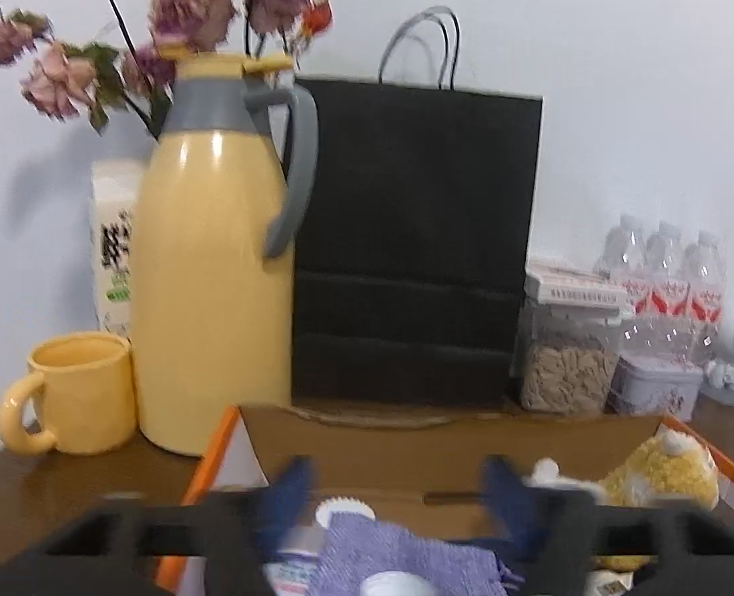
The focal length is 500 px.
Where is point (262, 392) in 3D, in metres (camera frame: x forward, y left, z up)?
(0.389, 0.084, -0.075)

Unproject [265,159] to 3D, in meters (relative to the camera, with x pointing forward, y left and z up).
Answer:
(0.364, 0.078, 0.106)

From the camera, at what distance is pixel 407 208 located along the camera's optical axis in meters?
0.48

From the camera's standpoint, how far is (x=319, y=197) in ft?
1.60

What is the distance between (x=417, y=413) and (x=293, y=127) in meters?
0.31

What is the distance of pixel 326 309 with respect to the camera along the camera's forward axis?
1.648 ft

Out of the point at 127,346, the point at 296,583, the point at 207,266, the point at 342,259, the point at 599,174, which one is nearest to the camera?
the point at 296,583

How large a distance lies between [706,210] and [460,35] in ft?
1.35

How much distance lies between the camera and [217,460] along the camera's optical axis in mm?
248

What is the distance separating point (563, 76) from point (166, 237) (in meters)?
0.50

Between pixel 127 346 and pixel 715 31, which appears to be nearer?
pixel 127 346

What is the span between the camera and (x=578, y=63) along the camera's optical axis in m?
0.54

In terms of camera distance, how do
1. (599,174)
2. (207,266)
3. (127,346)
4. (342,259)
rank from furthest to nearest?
1. (599,174)
2. (342,259)
3. (127,346)
4. (207,266)

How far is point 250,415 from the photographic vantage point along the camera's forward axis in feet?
1.03

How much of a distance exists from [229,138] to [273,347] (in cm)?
16.6

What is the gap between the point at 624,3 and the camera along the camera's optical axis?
0.52 meters

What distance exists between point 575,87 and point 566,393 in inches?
14.88

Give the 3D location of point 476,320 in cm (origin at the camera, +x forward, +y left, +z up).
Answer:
(49.6, -11.0, -2.2)

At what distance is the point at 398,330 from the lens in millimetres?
502

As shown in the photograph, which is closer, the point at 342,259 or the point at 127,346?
the point at 127,346

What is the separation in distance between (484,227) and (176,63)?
0.32 metres

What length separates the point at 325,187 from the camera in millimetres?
487

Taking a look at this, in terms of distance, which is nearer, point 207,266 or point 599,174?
point 207,266
